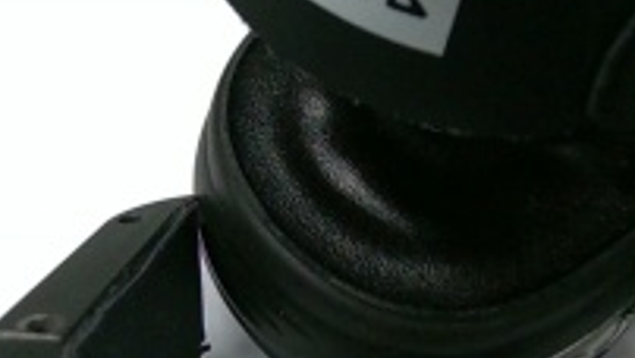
Guess how far pixel (353, 230) is from the lens. 7.4 centimeters
Guess how far pixel (520, 303) is from the lens. 6.9 centimeters
Guess how far pixel (287, 183) is from the lens. 7.7 centimeters
Guess how far pixel (422, 36) is from the lens. 5.7 centimeters
Guess how far pixel (127, 331) is from the lens. 7.1 centimeters
Guess how far pixel (341, 51) is from the lens. 5.4 centimeters
What's the depth of pixel (26, 32) in this frame? 14.6 centimeters
Could you tell me how far apart pixel (287, 183) and pixel (26, 32) really are? 9.4 centimeters
